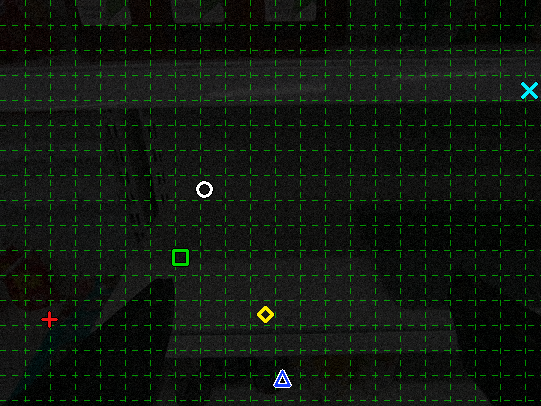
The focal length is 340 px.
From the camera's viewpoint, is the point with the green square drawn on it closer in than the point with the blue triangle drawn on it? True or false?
True.

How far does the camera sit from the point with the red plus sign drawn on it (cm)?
71.6

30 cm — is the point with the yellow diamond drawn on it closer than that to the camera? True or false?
False.

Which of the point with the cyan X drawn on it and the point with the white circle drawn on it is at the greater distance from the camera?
point with the white circle drawn on it

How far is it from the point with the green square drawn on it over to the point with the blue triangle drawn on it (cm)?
29.6

